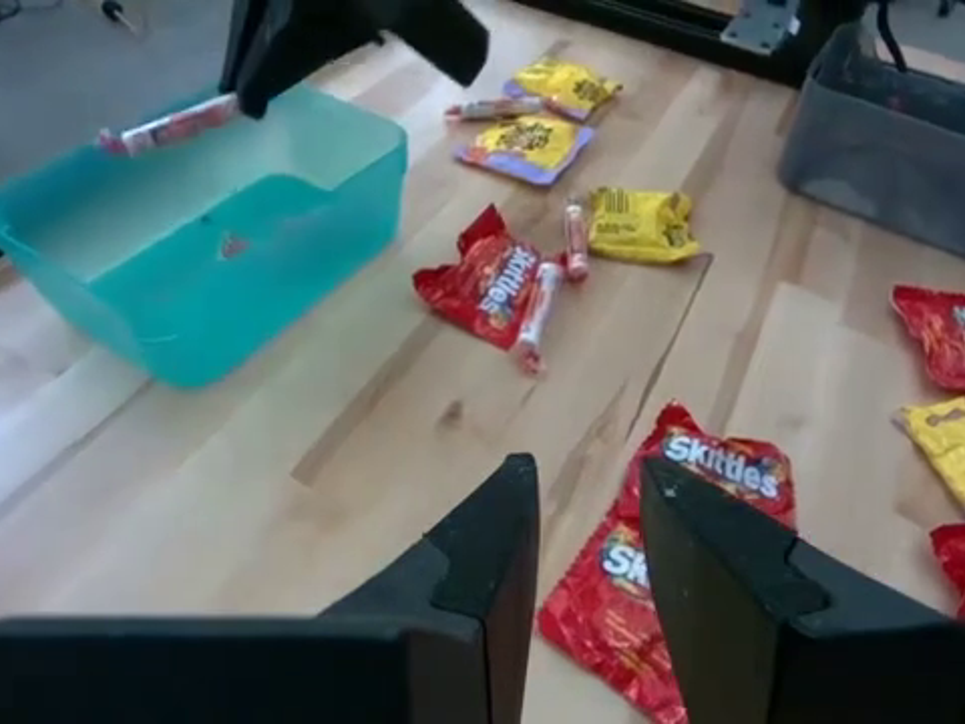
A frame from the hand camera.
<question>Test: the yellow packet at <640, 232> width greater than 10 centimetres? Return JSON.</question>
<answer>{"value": false}</answer>
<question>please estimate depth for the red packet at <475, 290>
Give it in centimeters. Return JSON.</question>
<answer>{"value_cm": 37.2}</answer>
